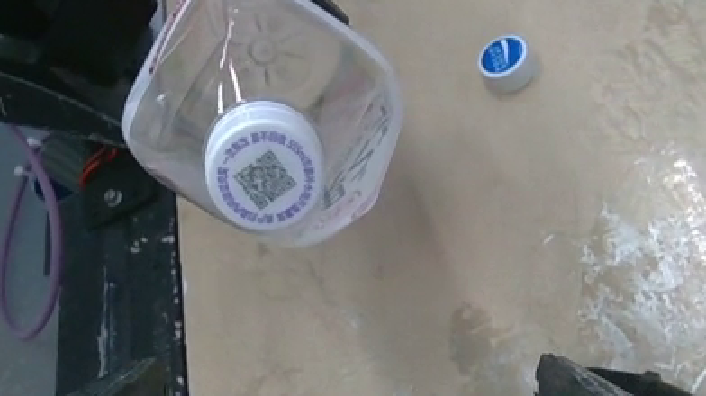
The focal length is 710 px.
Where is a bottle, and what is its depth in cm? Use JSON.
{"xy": [263, 114], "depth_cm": 17.1}
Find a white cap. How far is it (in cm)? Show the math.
Location: (263, 150)
Edges: (263, 101), (263, 231)
Span in the image = 231 - 101 = 130 px
Actual span ≈ 3.2 cm
Depth = focal length * actual span / span in the image = 710 * 3.2 / 130 = 17.5 cm
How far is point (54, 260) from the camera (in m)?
0.537
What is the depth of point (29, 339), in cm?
53.2
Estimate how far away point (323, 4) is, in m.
0.261
